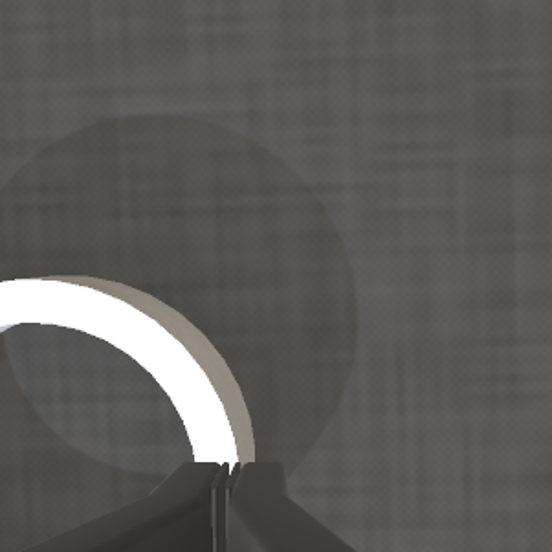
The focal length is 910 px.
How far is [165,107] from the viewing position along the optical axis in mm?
233

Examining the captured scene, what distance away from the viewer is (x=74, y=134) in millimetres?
236

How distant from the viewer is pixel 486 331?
0.738ft

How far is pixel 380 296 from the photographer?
8.98 inches

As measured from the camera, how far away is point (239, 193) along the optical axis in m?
0.232

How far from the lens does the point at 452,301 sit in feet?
0.741

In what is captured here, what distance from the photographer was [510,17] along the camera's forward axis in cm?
22.1

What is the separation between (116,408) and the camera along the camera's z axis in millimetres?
238

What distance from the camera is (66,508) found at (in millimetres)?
241

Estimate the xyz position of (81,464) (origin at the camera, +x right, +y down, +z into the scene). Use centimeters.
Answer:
(-5.1, 5.0, 24.0)
